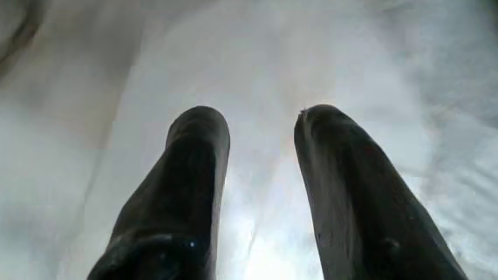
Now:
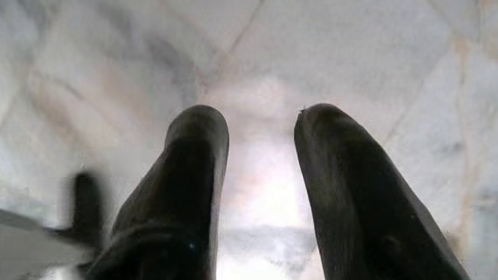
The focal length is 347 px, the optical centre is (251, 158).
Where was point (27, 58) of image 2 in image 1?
out of view
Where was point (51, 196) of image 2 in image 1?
out of view
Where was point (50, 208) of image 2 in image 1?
out of view
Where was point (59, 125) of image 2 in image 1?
out of view
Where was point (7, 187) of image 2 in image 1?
out of view
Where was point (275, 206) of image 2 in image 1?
out of view
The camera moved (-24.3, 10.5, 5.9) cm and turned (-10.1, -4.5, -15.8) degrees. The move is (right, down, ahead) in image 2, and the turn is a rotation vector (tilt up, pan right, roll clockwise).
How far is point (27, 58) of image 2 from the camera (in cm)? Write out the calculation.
In image 1: out of view, so can't triangulate
Depth ~ 60.5 cm
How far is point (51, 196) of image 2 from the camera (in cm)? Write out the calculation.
In image 1: out of view, so can't triangulate
Depth ~ 62.2 cm
